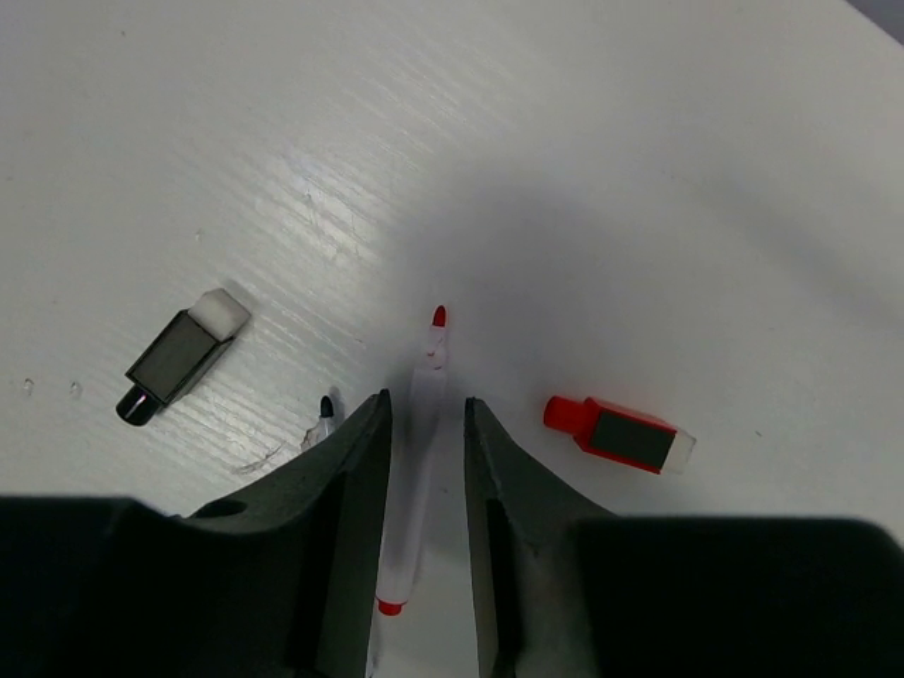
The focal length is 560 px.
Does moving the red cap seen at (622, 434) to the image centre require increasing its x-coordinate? No.
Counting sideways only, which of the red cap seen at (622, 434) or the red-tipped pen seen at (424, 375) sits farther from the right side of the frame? The red-tipped pen.
